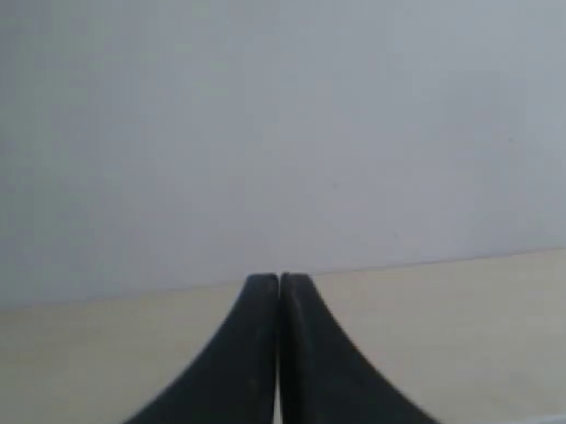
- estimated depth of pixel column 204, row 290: 69.3 cm
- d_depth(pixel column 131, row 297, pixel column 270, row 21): 12.4 cm
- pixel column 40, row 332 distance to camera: 63.6 cm
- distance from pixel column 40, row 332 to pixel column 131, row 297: 10.7 cm
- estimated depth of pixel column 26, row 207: 62.1 cm
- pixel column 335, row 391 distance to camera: 7.5 cm
